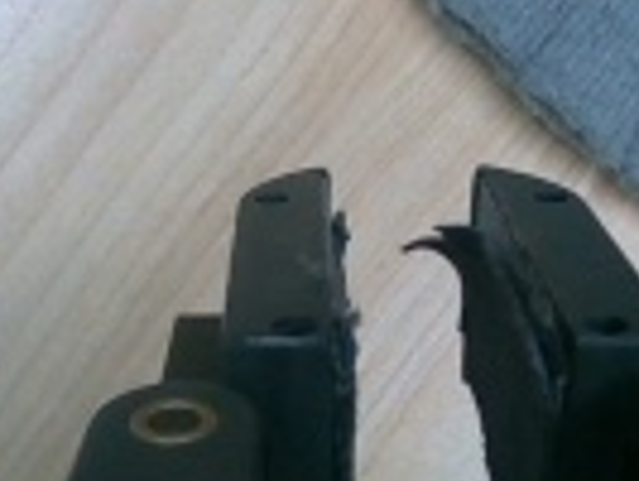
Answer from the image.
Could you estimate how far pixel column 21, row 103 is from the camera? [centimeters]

18.2 centimeters.

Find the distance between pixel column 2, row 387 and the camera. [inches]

6.7 inches.

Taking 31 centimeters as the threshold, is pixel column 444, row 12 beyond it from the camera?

Nope.

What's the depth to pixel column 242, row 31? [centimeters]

19.0 centimeters.

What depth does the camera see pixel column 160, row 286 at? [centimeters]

17.8 centimeters.

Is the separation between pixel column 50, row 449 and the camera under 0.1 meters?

Nope.

